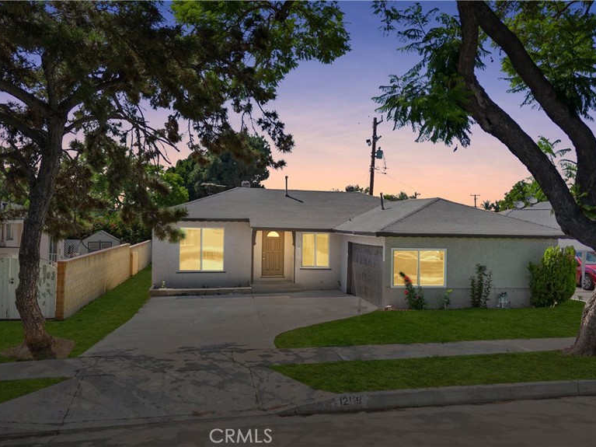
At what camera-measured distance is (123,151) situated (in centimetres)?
1322

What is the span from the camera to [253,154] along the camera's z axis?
11953mm

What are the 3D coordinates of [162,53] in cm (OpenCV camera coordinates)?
(-251, -316, 997)

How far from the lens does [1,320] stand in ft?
43.9

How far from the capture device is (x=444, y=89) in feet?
32.2

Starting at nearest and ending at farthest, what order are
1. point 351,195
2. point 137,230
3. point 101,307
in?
point 101,307 < point 351,195 < point 137,230

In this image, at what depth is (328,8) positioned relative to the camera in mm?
11654

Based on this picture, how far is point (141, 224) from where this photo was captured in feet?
40.3

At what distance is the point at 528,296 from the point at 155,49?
522 inches

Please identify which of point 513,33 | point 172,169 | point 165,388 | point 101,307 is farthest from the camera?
point 101,307

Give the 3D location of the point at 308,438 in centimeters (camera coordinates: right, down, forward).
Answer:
(13, 255, 621)

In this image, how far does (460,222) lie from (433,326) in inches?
207

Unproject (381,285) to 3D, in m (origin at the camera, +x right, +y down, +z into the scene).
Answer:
(2.56, 1.91, 15.93)

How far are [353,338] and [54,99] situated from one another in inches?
302

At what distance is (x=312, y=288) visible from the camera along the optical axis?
67.1 ft

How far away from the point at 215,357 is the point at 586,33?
10393 millimetres

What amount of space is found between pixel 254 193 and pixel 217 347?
45.7 ft

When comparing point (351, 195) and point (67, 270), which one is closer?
point (67, 270)

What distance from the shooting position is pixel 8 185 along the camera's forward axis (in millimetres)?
12935

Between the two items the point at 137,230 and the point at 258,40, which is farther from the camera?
the point at 137,230

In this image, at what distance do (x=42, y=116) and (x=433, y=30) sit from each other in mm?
8700

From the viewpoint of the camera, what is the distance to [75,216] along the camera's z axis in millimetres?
13493

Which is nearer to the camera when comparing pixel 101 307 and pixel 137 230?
pixel 101 307
